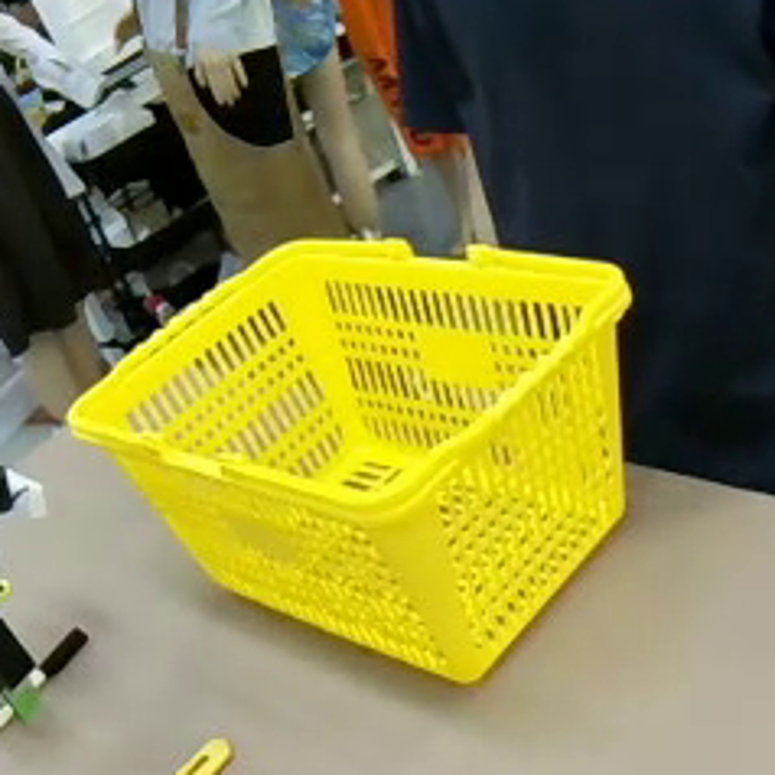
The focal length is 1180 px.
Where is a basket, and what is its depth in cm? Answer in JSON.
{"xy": [369, 434], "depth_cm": 99.7}
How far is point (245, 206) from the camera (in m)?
2.340
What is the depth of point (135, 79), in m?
2.970
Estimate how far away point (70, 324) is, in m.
2.454
